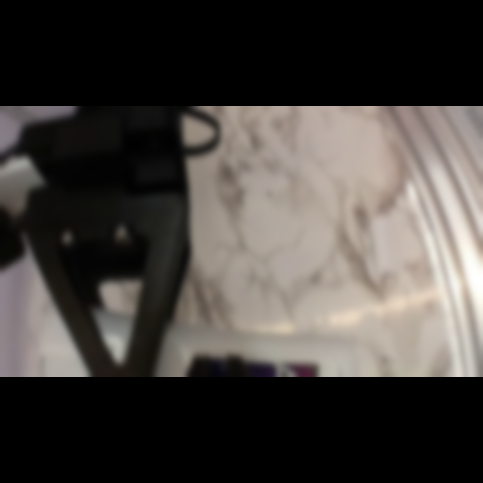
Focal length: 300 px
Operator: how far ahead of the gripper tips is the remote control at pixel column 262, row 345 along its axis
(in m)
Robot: approximately 0.011 meters
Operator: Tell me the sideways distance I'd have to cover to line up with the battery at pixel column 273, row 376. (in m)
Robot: right by 0.020 meters
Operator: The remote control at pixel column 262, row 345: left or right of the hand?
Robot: right
